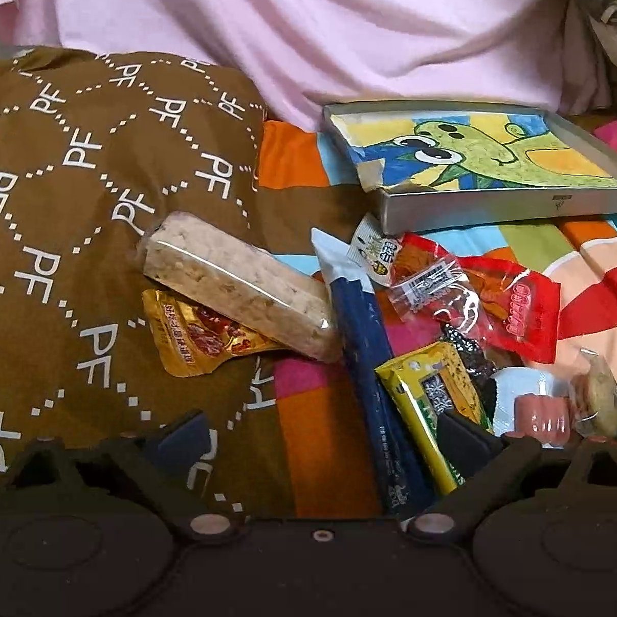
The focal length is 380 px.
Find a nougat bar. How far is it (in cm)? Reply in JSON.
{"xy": [242, 289], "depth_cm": 19.7}
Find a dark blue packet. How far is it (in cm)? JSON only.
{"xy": [369, 374], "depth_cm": 18.6}
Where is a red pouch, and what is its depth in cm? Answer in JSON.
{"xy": [519, 312], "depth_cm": 24.1}
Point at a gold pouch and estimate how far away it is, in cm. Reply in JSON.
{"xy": [196, 335], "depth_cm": 20.3}
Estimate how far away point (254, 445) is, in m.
0.181
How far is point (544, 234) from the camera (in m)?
0.297
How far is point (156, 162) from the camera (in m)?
0.223
